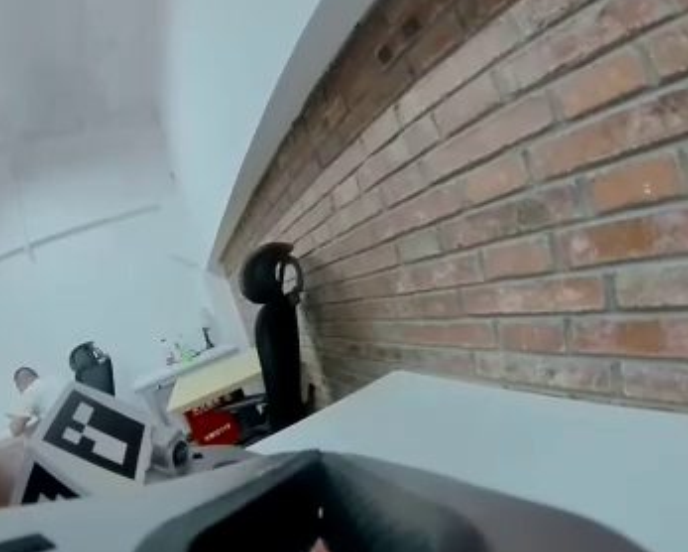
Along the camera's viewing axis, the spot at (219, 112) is 85.7cm out.
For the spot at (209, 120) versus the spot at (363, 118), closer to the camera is the spot at (363, 118).
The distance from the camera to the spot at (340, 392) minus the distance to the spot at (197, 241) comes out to -110.8cm.
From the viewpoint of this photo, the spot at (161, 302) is 207.7cm away.
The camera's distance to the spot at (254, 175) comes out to 93.3cm.
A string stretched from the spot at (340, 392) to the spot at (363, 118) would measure 84.8cm.
